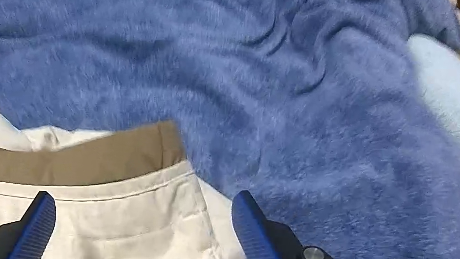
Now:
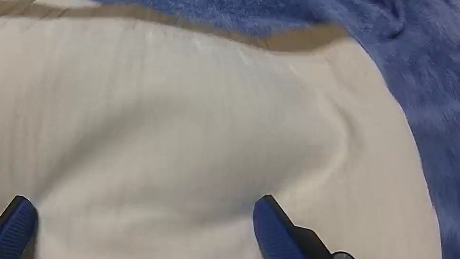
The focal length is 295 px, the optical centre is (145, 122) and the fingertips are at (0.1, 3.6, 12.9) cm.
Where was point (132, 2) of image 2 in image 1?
[38, 74]
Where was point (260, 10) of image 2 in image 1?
[148, 79]
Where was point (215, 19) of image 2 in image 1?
[104, 91]
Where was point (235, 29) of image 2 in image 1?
[118, 102]
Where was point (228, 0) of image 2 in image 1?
[121, 70]
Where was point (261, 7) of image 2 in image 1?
[151, 76]
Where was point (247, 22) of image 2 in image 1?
[132, 93]
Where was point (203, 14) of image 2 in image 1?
[94, 86]
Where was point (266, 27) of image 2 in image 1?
[147, 98]
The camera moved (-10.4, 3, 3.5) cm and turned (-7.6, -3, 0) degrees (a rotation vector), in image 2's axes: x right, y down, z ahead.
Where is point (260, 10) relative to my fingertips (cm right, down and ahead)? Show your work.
Match in image 1: (148, 79)
Lens distortion: too large to triangulate
Estimated depth ≈ 28.8 cm
Right of the camera ≈ 12.5 cm
Down from the camera ≈ -12.2 cm
Offset = (right, down, depth) - fingertips = (12.5, -12.2, 28.8) - (0.1, 3.6, 12.9) = (12.4, -15.8, 15.9) cm
Between the fingers? no
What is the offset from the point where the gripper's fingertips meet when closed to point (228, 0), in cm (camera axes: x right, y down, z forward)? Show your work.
Match in image 1: (121, 70)
Lens distortion: too large to triangulate
Estimated depth ≈ 30.4 cm
Right of the camera ≈ 9.3 cm
Down from the camera ≈ -13.8 cm
Offset = (right, down, depth) - fingertips = (9.3, -13.8, 30.4) - (0.1, 3.6, 12.9) = (9.2, -17.4, 17.5) cm
Between the fingers? no
